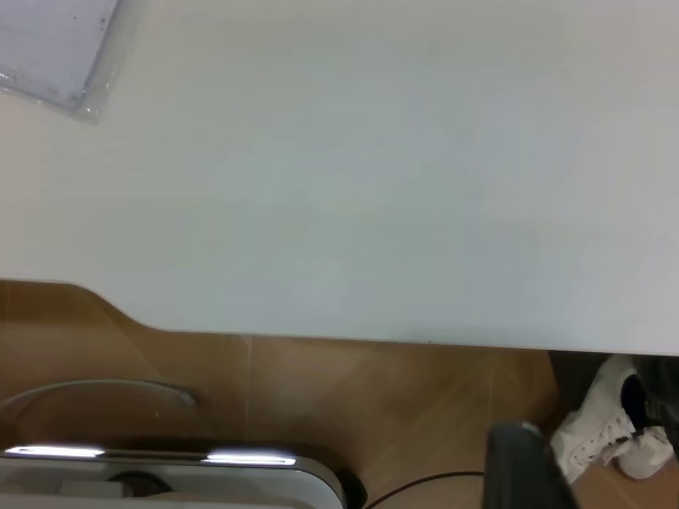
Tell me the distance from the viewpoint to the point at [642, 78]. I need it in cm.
42.6 cm.
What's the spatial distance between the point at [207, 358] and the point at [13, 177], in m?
0.699 m.
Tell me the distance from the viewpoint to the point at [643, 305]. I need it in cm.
41.7 cm.
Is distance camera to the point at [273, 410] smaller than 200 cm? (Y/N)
Y.
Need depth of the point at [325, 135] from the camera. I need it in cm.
42.5 cm.
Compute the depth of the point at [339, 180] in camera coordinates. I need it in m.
0.423 m.
